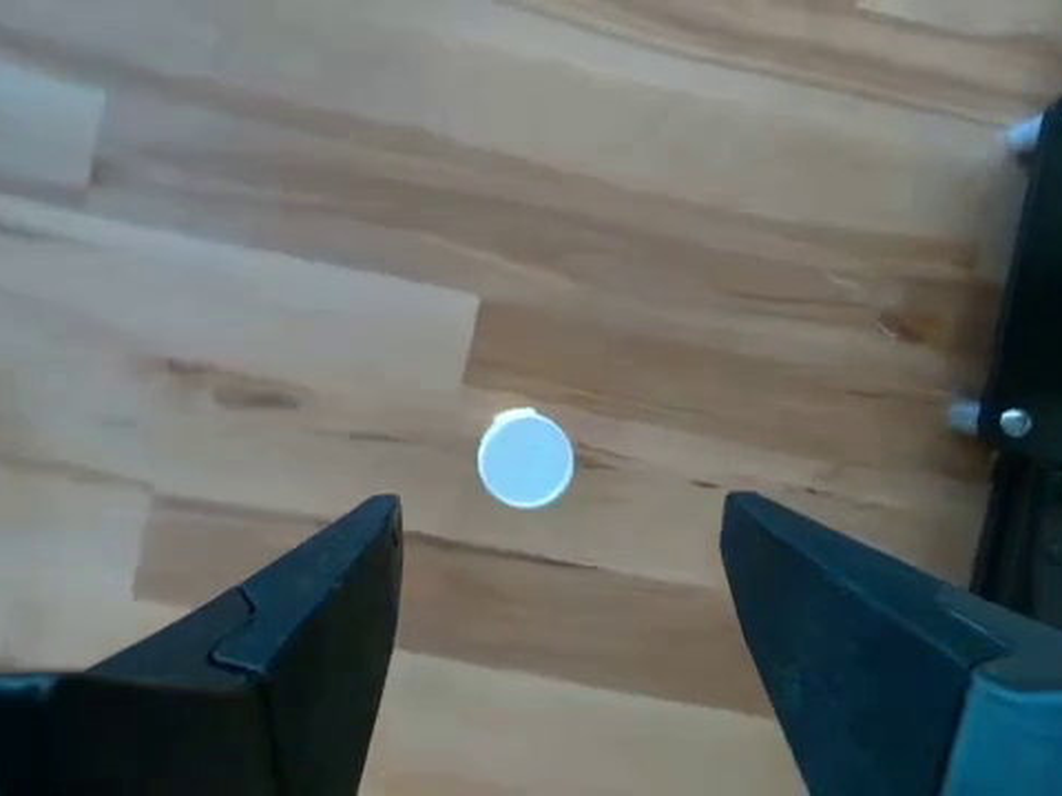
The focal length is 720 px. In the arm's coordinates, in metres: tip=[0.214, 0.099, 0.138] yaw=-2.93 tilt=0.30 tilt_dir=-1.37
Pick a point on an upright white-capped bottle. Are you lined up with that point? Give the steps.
Upright white-capped bottle: at (525, 461)
Where the gripper would land: (542, 445)
Gap right in the picture ~ -0.005 m
Gap up in the picture ~ -0.005 m
Picture right, in the arm's axes = (cos(yaw), sin(yaw)) = (cos(-2.93), sin(-2.93)) = (-0.978, -0.210)
Picture up, in the arm's axes = (-sin(yaw), cos(yaw)) = (0.210, -0.978)
Move = gap right * picture right + gap up * picture up = -0.005 * (-0.978, -0.210) + (-0.005) * (0.210, -0.978) = (0.004, 0.006) m
Target = tip + move = (0.214, 0.099) + (0.004, 0.006) = (0.218, 0.105) m
Length of the move = sqrt(0.004**2 + 0.006**2) = 0.007 m
Lined up (within 0.02 m)? 0.007 < 0.02, so yes
